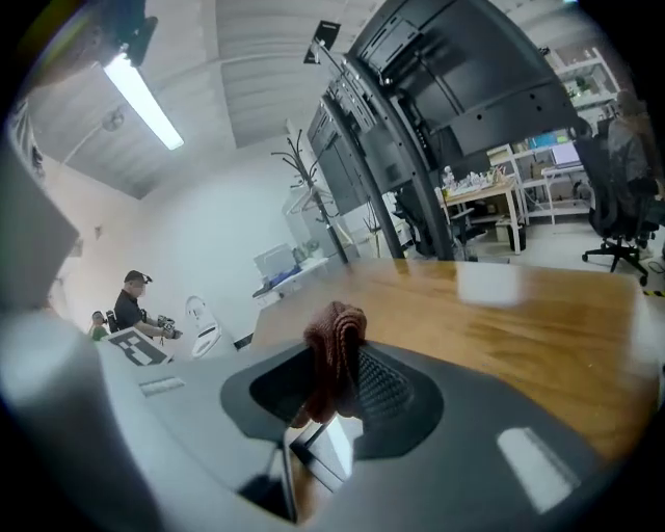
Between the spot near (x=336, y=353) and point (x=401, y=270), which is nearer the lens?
the spot near (x=336, y=353)

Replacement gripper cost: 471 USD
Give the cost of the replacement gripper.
471 USD

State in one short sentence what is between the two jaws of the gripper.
A reddish-brown cloth is between the gripper's jaws.

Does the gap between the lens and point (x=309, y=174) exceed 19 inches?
yes

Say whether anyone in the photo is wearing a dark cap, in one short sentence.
Yes, a person on the left is wearing a dark cap.

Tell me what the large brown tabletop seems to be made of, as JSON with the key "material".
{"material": "wood"}

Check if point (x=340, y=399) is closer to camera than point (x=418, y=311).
yes

